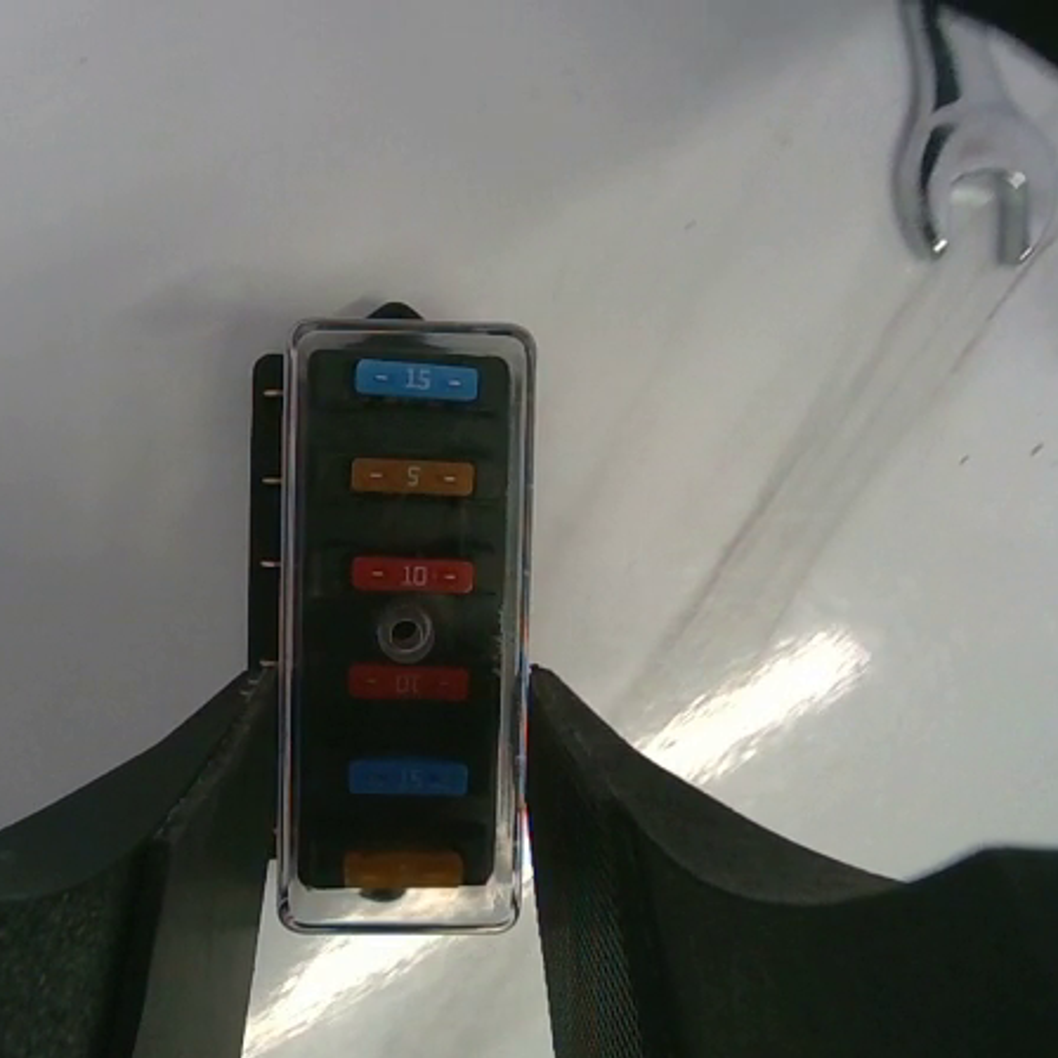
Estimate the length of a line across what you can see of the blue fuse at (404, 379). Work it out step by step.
True span: about 1.9 cm
Opposite edges: (355, 375), (477, 385)
Span in pixels = sqrt((477 - 355)^2 + (385 - 375)^2) = 122 px
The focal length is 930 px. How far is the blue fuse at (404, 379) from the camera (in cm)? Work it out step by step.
Distance = focal length * true span / span in pixels = 930 * 1.9 / 122 = 14.5 cm
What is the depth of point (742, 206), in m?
0.186
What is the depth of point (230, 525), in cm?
17.7
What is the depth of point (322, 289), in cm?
17.7
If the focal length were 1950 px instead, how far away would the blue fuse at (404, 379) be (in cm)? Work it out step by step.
Distance = focal length * true span / span in pixels = 1950 * 1.9 / 122 = 30.4 cm
